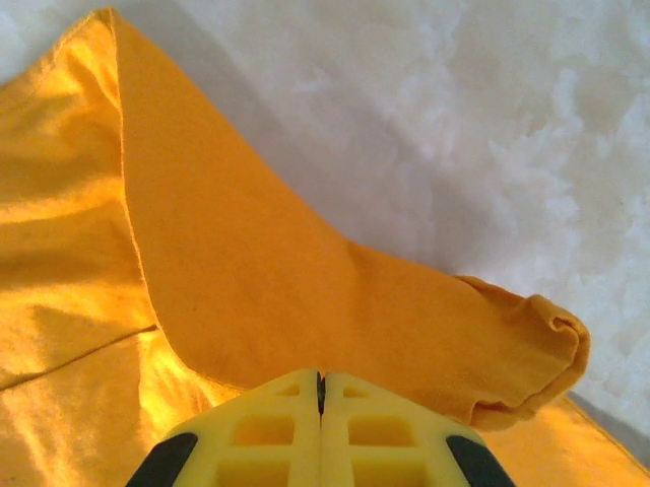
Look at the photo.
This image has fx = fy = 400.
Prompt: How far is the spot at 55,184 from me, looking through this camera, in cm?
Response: 15.3 cm, roughly.

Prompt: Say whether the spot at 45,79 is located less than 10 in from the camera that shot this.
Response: yes

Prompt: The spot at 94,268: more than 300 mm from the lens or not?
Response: no

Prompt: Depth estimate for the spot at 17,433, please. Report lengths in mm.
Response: Maybe 168 mm.

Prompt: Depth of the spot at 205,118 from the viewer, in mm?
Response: I'd say 159 mm.

